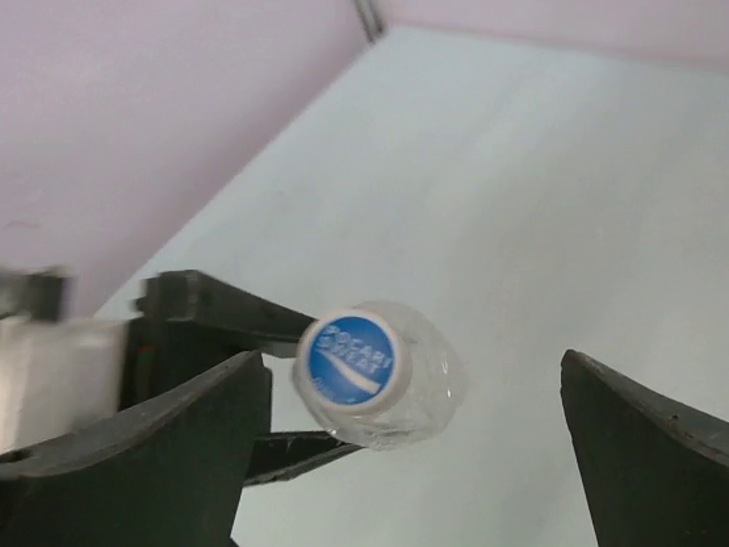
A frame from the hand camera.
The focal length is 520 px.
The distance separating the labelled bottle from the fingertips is 0.4 inches.
